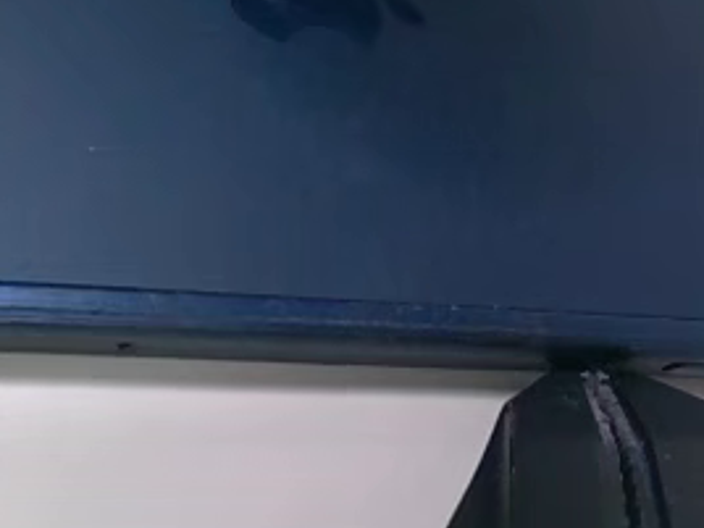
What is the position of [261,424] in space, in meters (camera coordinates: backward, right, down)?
(-0.095, -0.008, 0.014)

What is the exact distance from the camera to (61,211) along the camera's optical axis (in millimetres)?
90

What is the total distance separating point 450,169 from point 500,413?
0.023 meters

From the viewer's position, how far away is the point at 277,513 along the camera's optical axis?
0.305ft

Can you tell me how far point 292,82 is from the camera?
98 mm

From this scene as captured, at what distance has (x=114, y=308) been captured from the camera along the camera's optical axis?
0.286ft

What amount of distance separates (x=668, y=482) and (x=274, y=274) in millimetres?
38

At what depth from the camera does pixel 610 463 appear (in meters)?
0.073

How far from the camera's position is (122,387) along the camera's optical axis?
3.72 inches

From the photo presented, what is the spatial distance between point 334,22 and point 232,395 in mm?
36

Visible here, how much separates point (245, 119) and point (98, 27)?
1.5 cm

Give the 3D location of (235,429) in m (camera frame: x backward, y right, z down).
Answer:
(-0.094, -0.010, 0.015)

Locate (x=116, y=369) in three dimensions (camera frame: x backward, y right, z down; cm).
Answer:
(-9.5, -2.0, 0.9)

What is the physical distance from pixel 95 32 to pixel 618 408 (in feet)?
0.185

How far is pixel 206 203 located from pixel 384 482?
0.029 m

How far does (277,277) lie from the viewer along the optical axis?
9.0cm

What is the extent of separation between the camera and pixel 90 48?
0.096m

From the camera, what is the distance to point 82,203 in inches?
3.55
